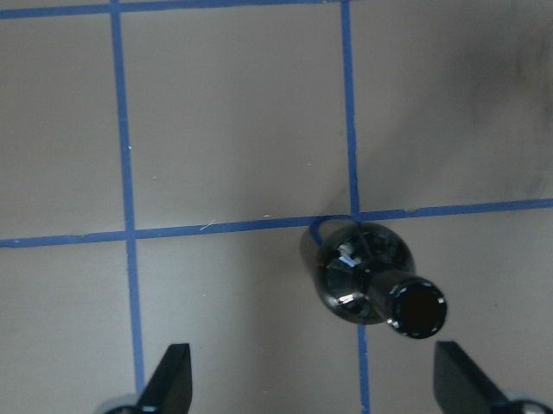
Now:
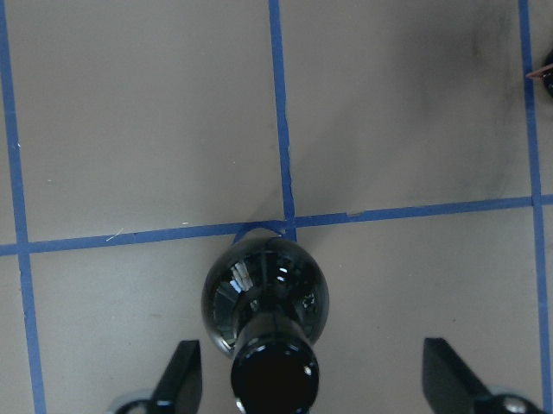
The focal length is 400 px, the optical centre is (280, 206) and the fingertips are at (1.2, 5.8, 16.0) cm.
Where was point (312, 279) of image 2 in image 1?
[404, 256]
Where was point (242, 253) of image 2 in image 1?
[344, 236]
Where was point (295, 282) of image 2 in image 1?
[391, 254]
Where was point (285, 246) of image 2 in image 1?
[377, 228]
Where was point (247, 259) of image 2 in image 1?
[350, 240]
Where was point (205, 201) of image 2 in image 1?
[284, 197]
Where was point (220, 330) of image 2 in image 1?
[334, 292]
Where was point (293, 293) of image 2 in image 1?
[393, 265]
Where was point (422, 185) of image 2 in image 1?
[469, 186]
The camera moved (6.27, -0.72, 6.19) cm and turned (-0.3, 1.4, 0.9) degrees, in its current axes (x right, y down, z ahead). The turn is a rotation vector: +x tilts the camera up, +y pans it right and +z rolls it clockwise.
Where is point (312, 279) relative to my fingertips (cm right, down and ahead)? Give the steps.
Same point in image 1: (404, 256)
Lens distortion: small
With the camera's turn undone = (404, 256) rotated by (0.3, -1.4, -0.9) degrees = (394, 252)
Parallax in x = 394 - 312 = 82 px
Pixels from centre = 394 - 280 = 114 px
Depth = (focal length × move right - pixels from centre × move ahead) / parallax = (400 × 6.27 - 114 × 6.19) / 82 = (2508 - 705.66) / 82 = 1802.34 / 82 = 22.0 cm
Right of the camera = (x - centre x) × depth / focal length = (312 - 280) × 22.0 / 400 = 1.8 cm
Down from the camera = (y - centre y) × depth / focal length = (279 - 206) × 22.0 / 400 = 4.0 cm
Offset = (right, down, depth) - fingertips = (1.8, 4.0, 22.0) - (1.2, 5.8, 16.0) = (0.6, -1.8, 6.0) cm
Would closing now pinch that exact spot? no
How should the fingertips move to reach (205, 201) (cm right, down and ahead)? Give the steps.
Same point in image 1: (284, 197)
Lens distortion: small
With the camera's turn undone = (284, 197) rotated by (0.3, -1.4, -0.9) degrees = (274, 195)
Parallax in x = 274 - 205 = 69 px
Pixels from centre = 274 - 280 = -6 px
Depth = (focal length × move right - pixels from centre × move ahead) / parallax = (400 × 6.27 - (-6) × 6.19) / 69 = (2508 - (-37.14)) / 69 = 2545.14 / 69 = 36.9 cm
Right of the camera = (x - centre x) × depth / focal length = (205 - 280) × 36.9 / 400 = -6.9 cm
Down from the camera = (y - centre y) × depth / focal length = (201 - 206) × 36.9 / 400 = -0.5 cm
Offset = (right, down, depth) - fingertips = (-6.9, -0.5, 36.9) - (1.2, 5.8, 16.0) = (-8.1, -6.3, 20.9) cm
Would closing now pinch that exact spot? no
